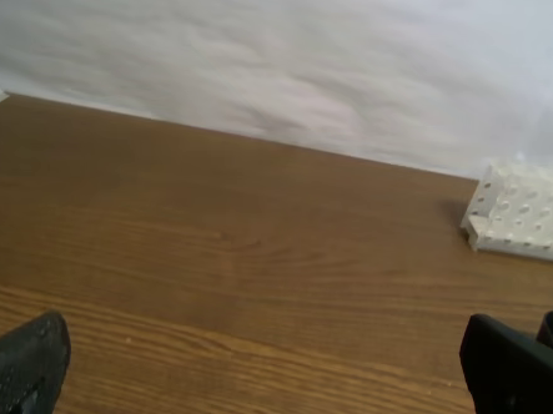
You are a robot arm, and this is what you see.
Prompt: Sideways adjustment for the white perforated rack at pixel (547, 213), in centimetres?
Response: 29.4 to the right

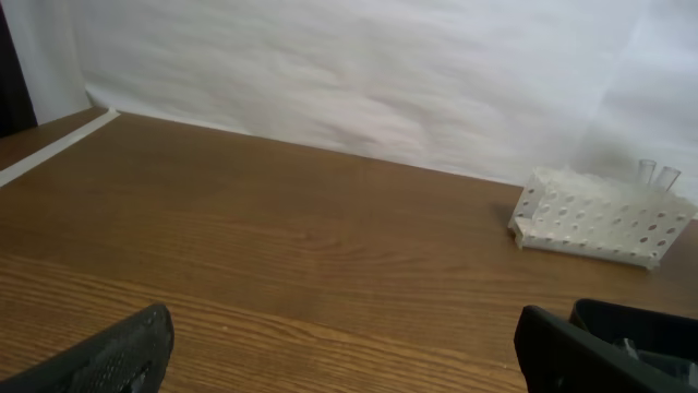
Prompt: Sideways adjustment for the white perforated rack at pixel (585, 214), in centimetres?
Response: 28.7 to the right

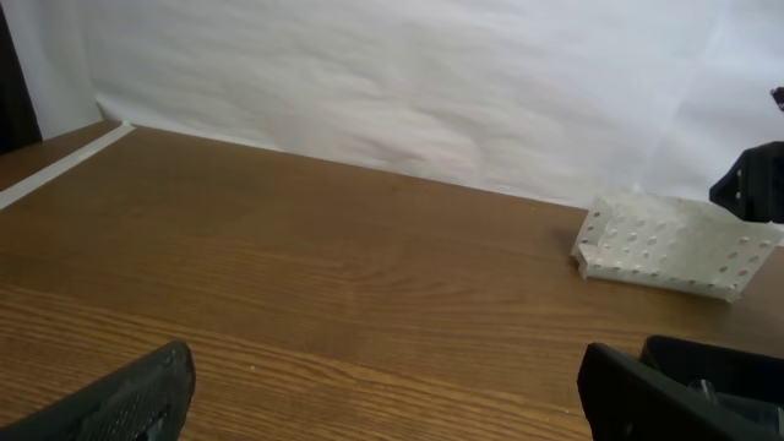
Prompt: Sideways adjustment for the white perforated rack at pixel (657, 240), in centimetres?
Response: 28.7 to the right

